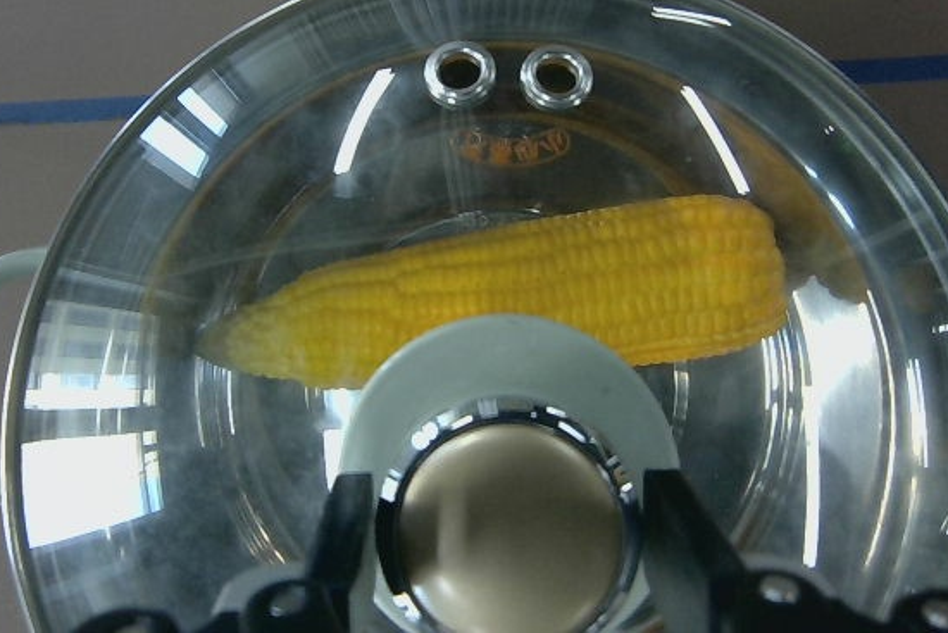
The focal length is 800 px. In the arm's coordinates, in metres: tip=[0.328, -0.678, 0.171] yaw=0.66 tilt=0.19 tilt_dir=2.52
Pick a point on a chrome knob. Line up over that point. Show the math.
Chrome knob: pixel (509, 521)
Spot straight below the gripper: (507, 513)
Gap right in the image ≈ -0.001 m
Gap up in the image ≈ 0.004 m
Image right, in the arm's axes = (cos(yaw), sin(yaw)) = (cos(0.66), sin(0.66)) = (0.790, 0.613)
Image up, in the arm's axes = (-sin(yaw), cos(yaw)) = (-0.613, 0.790)
Move = gap right × image right + gap up × image up = -0.001 × (0.790, 0.613) + 0.004 × (-0.613, 0.790) = (-0.003, 0.003) m
New position = tip + move = (0.328, -0.678) + (-0.003, 0.003) = (0.325, -0.675) m
Length of the move = √((-0.003)² + 0.003²) = 0.004 m
Lined up to begin with (within 0.02 m)? 0.004 < 0.02, so yes
